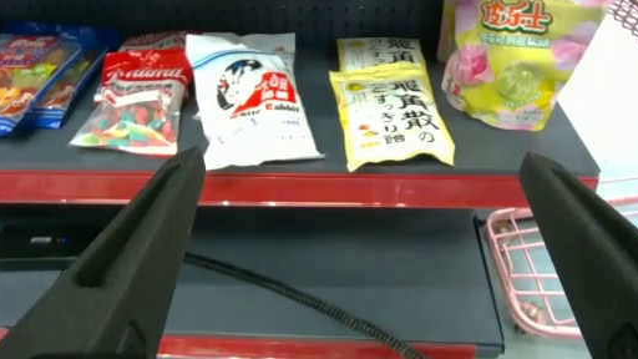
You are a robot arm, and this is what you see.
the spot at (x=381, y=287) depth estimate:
0.76 m
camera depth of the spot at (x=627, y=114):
1.17 m
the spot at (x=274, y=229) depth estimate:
0.85 m
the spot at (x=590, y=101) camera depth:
1.24 m
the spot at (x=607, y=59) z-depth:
1.40 m
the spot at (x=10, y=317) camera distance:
0.76 m
